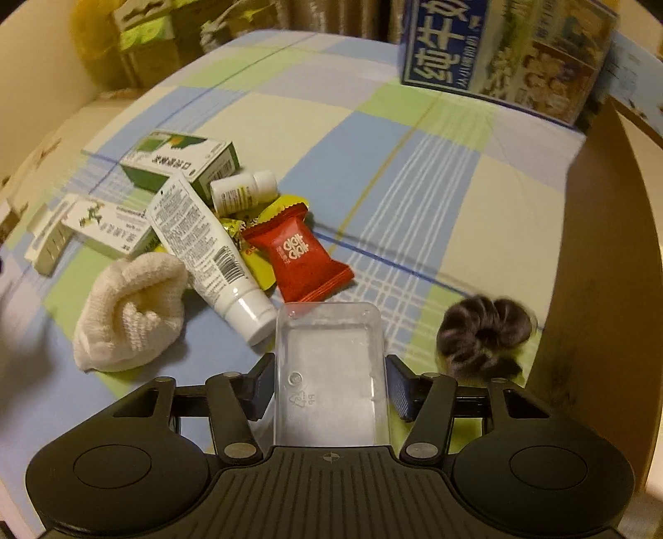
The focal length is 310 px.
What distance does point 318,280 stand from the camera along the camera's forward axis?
19.5 cm

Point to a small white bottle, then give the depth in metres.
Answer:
(243, 191), 0.210 metres

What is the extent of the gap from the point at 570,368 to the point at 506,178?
0.21 meters

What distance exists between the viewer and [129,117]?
0.34m

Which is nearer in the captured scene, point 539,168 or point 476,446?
point 476,446

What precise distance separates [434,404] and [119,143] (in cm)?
44.3

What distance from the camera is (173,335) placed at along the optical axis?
0.581 ft

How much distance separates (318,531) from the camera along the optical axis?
0.04 m

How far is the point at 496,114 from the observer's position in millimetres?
319

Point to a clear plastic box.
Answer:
(331,373)

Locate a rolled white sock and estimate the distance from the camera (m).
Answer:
[130,311], 0.148 m

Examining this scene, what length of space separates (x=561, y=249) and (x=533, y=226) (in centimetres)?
3.4

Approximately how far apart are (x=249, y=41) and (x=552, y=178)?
0.58 m

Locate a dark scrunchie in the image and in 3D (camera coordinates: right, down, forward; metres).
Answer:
(482, 331), at (0.085, 0.025, 0.158)

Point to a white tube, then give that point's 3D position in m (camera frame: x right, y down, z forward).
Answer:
(206,245), at (-0.079, -0.027, 0.188)

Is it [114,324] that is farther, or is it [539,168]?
[539,168]

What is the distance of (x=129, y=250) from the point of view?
193 mm

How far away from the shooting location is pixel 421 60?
12.07 inches

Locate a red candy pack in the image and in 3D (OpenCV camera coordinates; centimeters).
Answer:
(296, 253), at (-2.1, -2.1, 19.3)

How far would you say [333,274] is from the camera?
19.6cm

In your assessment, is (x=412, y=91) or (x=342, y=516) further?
(x=412, y=91)

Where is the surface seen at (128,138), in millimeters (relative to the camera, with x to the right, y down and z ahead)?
(-265, -196, 311)

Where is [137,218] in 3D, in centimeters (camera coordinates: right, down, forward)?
(-15.3, -5.4, 20.9)
